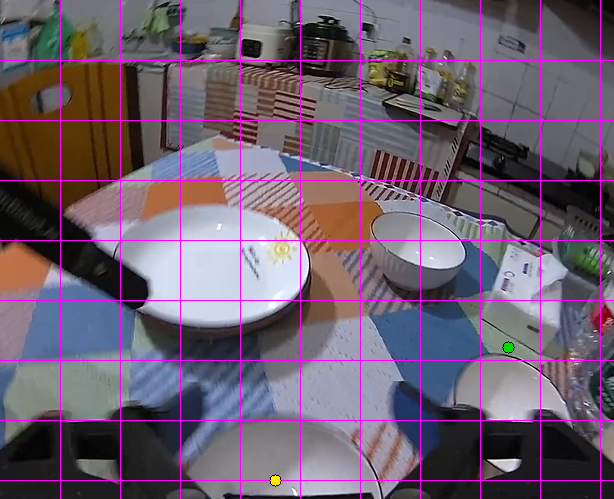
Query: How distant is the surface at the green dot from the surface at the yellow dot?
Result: 308 millimetres
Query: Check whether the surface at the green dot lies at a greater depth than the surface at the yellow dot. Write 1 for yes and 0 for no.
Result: 1
